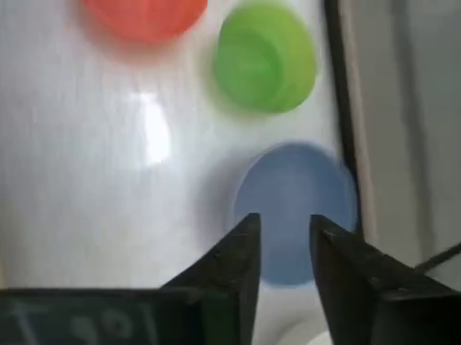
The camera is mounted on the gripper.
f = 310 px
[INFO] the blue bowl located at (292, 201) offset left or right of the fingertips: 4 cm right
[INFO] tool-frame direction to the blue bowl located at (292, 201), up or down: down
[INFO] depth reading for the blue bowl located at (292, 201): 41 cm
